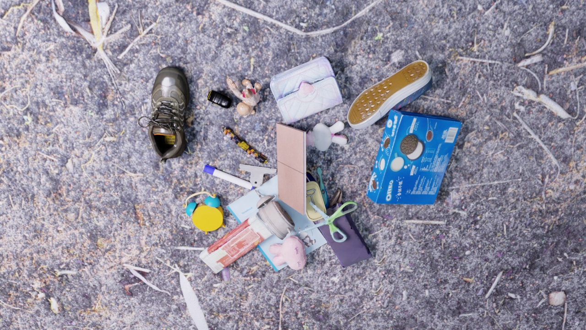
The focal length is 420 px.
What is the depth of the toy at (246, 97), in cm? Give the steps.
Opposite edges: (243, 79), (243, 117)
True size ≈ 9.5 cm
Size in the image = 117 - 79 = 38 px
Distance = focal length · true size / size in the image = 420 · 9.5 / 38 = 105.0 cm
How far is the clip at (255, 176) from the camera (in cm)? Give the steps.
Opposite edges: (239, 166), (276, 172)
True size ≈ 10.0 cm
Size in the image = √((276 - 239)² + (172 - 166)²) = 37 px
Distance = focal length · true size / size in the image = 420 · 10.0 / 37 = 113.5 cm
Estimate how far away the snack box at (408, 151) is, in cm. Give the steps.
Opposite edges: (426, 114), (400, 204)
True size ≈ 23.8 cm
Size in the image = √((426 - 400)² + (204 - 114)²) = 94 px
Distance = focal length · true size / size in the image = 420 · 23.8 / 94 = 106.3 cm
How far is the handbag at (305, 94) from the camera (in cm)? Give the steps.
Opposite edges: (276, 101), (335, 78)
True size ≈ 15.9 cm
Size in the image = √((335 - 276)² + (101 - 78)²) = 63 px
Distance = focal length · true size / size in the image = 420 · 15.9 / 63 = 106.0 cm
